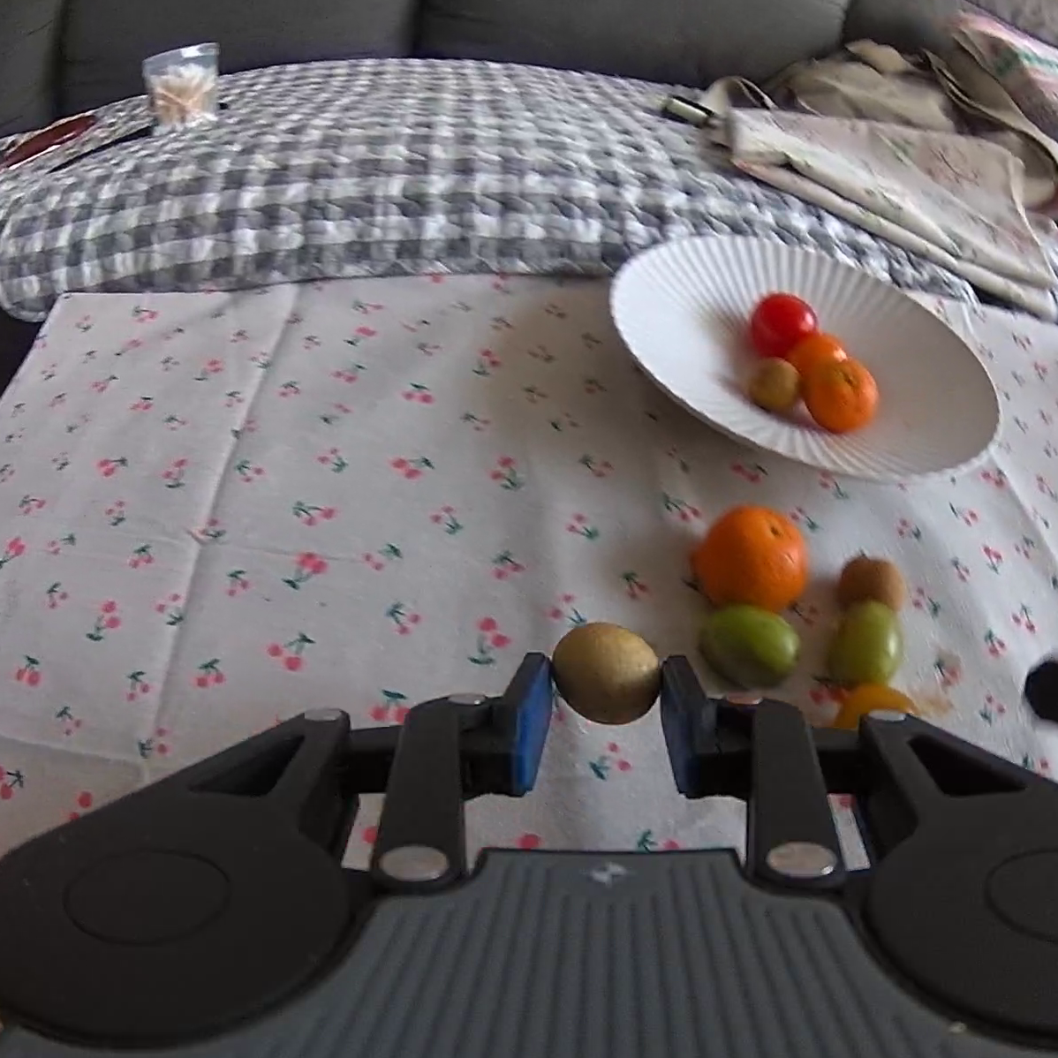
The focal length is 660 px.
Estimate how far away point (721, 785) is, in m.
0.10
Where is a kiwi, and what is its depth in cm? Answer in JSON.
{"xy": [868, 577], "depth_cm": 24.8}
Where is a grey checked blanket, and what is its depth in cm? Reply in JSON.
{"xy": [328, 170], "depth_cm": 36.5}
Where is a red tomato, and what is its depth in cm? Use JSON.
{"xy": [784, 318], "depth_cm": 34.6}
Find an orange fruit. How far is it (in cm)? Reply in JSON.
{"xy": [750, 556], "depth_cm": 23.1}
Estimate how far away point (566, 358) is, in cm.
34.5
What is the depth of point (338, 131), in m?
0.39
